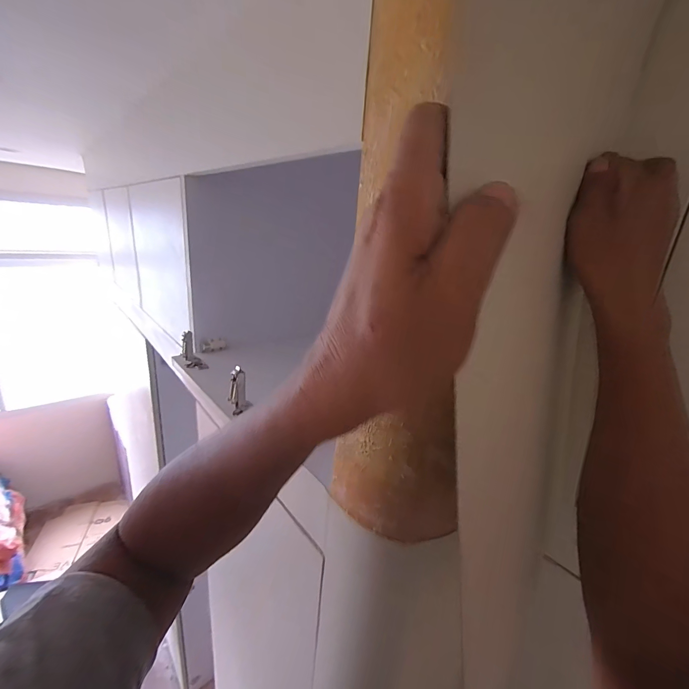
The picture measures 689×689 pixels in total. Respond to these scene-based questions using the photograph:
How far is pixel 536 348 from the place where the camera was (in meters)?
0.32

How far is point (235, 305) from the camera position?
79.4 centimetres

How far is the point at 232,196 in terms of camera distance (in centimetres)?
70.7

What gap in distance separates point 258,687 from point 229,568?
38.6cm

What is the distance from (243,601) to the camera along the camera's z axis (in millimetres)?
1203

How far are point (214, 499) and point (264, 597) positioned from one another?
4.128 feet

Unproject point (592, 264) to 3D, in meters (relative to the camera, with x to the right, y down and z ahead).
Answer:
(0.206, -0.066, 0.279)

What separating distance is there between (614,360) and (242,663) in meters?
1.52

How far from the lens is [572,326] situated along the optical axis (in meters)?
0.32

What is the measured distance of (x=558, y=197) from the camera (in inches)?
11.72

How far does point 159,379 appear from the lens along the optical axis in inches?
46.96

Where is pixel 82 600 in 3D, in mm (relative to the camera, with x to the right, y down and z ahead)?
(-170, 166, 218)

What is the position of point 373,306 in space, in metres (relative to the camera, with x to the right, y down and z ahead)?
(0.012, -0.015, 0.134)

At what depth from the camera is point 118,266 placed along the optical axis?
1.44m

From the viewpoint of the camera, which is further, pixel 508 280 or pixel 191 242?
pixel 191 242

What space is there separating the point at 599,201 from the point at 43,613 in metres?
0.50

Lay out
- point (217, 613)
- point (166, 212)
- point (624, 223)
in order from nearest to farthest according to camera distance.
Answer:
point (624, 223)
point (166, 212)
point (217, 613)

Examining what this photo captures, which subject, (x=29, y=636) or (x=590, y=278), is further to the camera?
(x=590, y=278)

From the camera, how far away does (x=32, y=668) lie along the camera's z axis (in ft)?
0.60

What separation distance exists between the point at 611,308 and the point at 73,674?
17.16 inches

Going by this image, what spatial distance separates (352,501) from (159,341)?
87.2 centimetres

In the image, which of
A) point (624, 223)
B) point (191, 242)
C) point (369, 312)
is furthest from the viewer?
point (191, 242)

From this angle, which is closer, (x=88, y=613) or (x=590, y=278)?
(x=88, y=613)
